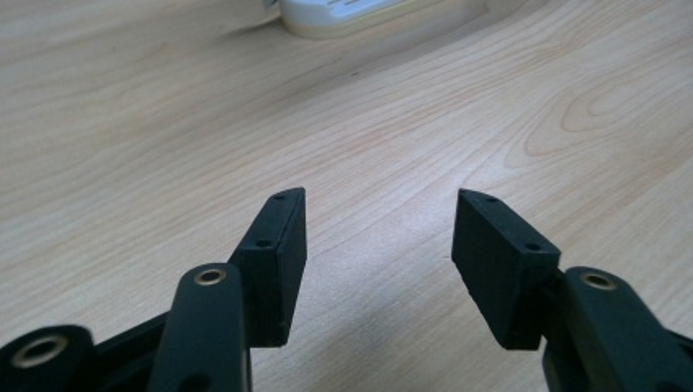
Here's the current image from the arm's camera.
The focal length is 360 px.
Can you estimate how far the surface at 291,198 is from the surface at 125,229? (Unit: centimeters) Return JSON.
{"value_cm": 10.7}
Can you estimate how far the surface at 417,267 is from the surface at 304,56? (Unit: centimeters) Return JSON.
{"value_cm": 16.7}
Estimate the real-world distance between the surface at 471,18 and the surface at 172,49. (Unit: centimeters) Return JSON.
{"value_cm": 22.0}
